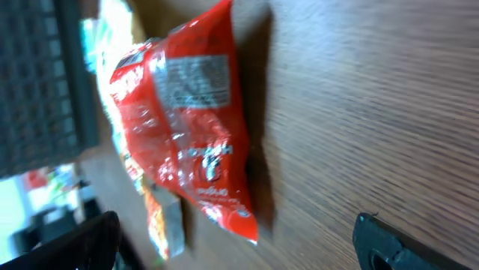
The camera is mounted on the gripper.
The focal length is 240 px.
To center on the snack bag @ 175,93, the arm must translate left.
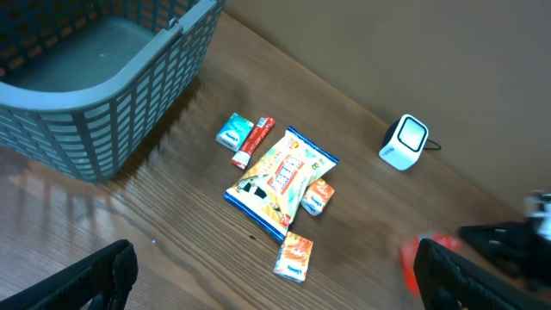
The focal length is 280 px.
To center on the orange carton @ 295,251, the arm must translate right.
